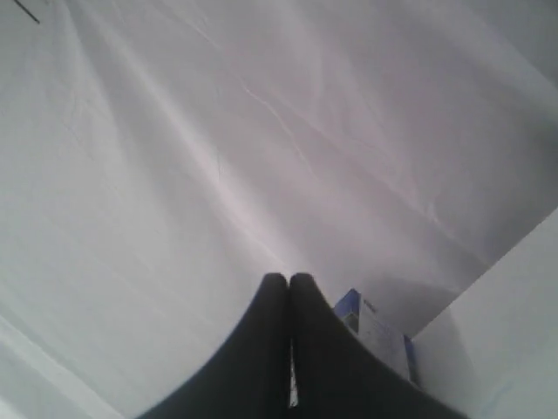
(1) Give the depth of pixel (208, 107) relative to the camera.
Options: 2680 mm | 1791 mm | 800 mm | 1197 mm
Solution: 800 mm
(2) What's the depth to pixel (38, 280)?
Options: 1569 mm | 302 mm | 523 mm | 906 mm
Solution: 906 mm
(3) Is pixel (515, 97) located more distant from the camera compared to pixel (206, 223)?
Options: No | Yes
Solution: No
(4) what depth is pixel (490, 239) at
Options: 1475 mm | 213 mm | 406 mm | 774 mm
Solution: 774 mm
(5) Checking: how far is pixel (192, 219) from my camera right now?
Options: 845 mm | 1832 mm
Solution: 845 mm
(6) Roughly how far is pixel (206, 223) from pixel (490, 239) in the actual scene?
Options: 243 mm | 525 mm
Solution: 525 mm
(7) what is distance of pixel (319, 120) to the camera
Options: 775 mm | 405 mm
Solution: 775 mm
